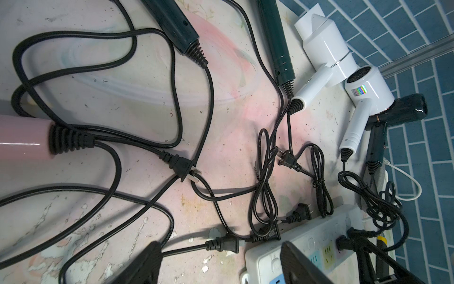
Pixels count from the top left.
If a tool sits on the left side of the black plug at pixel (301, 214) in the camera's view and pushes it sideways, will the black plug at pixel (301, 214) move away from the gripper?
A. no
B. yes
B.
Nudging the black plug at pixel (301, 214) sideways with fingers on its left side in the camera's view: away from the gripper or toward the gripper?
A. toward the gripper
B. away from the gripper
B.
